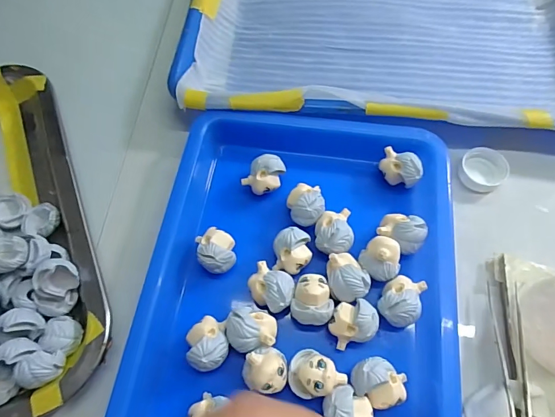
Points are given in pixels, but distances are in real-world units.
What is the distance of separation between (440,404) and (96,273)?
0.205 m

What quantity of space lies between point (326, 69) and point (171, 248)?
0.188m

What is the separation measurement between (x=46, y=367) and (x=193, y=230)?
10.9cm

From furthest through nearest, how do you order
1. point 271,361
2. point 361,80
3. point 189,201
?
point 361,80, point 189,201, point 271,361

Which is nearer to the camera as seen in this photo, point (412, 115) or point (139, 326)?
point (139, 326)

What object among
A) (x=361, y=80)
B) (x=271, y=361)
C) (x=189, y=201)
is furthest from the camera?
(x=361, y=80)

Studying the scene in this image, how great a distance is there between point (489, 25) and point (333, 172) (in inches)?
8.00

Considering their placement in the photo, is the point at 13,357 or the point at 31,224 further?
the point at 31,224

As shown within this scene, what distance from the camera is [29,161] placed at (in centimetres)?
30.0

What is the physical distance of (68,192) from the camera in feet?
0.857

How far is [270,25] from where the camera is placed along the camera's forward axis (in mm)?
339

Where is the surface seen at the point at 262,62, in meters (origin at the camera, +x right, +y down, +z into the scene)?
(-0.012, -0.121, 0.324)

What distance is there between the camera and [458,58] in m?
0.325

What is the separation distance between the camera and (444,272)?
22.6 cm

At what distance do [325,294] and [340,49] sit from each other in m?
0.209

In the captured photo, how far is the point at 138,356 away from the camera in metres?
0.210

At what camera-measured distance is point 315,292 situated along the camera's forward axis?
0.221m

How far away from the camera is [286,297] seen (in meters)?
0.224

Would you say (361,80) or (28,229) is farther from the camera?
(361,80)

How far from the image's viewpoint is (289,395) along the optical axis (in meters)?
0.211

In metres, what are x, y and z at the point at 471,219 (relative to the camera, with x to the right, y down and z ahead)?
(0.132, 0.008, 0.269)

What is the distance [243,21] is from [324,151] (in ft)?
0.519

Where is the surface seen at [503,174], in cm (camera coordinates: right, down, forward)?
(15.5, -2.3, 27.0)
